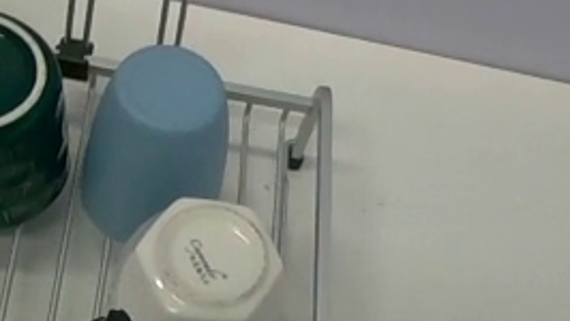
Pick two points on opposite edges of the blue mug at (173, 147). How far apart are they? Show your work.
Physical size ≈ 6.6 cm
Edges: (90, 134), (225, 156)
Apparent size = sqrt((225 - 90)^2 + (156 - 134)^2) = 137 px
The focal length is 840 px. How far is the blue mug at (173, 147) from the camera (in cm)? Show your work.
Depth = focal length * physical size / apparent size = 840 * 6.6 / 137 = 40.5 cm
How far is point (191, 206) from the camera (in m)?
0.370
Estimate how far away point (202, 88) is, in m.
0.407
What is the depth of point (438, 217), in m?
0.612
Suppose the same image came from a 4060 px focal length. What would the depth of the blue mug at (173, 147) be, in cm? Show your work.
Depth = focal length * physical size / apparent size = 4060 * 6.6 / 137 = 195.6 cm
